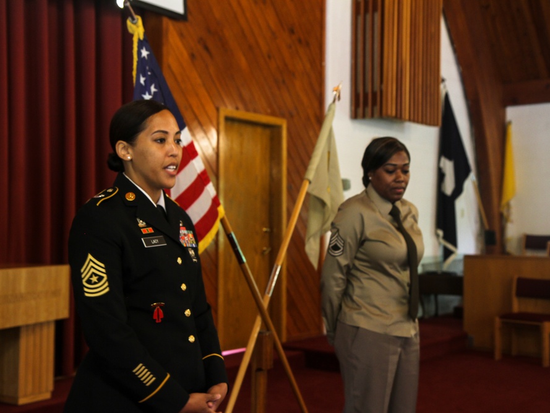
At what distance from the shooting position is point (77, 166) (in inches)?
197

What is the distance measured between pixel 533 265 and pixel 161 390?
6.19 meters

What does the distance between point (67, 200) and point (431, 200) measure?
5841mm

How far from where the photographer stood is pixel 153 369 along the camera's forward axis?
161 cm

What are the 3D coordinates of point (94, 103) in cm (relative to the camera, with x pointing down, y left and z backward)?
(-78, 136, -505)

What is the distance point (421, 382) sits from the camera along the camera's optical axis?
5795 millimetres

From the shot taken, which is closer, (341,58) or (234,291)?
(234,291)

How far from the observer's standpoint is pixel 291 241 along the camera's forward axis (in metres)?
6.85

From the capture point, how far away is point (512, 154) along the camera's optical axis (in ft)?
36.0

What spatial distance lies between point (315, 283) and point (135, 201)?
5484 millimetres

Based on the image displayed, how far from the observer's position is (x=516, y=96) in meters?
11.1

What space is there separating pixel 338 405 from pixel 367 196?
8.18 feet

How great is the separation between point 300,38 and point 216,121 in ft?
5.21

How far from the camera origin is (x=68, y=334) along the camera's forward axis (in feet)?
15.6

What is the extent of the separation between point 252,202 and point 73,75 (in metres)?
2.28

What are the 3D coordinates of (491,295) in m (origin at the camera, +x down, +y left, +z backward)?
(0.96, -2.35, -7.28)

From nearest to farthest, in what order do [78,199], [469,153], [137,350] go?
1. [137,350]
2. [78,199]
3. [469,153]

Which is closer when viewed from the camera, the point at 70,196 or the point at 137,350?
the point at 137,350

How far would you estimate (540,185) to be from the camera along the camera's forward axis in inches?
421

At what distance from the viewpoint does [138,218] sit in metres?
1.74

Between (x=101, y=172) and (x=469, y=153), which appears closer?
(x=101, y=172)

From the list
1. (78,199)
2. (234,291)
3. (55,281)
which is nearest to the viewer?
(55,281)

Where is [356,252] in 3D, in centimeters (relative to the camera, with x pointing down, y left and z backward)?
(20, -35, -291)
